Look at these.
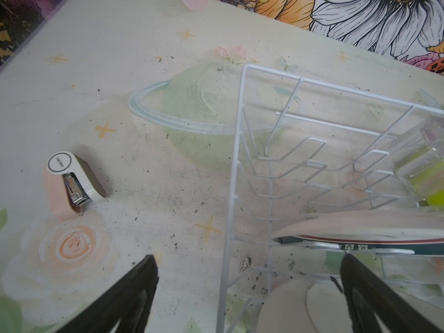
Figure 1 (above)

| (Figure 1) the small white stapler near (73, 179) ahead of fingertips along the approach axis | 113 mm |
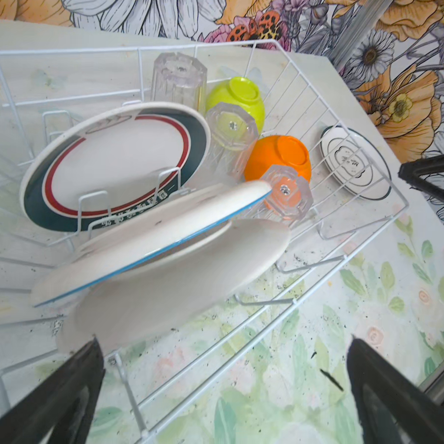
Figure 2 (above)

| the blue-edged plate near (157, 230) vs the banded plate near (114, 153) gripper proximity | the blue-edged plate |
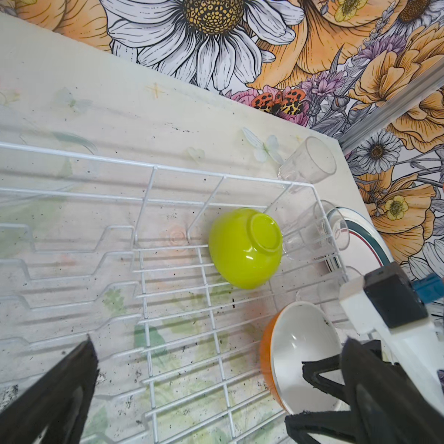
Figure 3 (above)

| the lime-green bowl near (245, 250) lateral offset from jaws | 34 mm right |
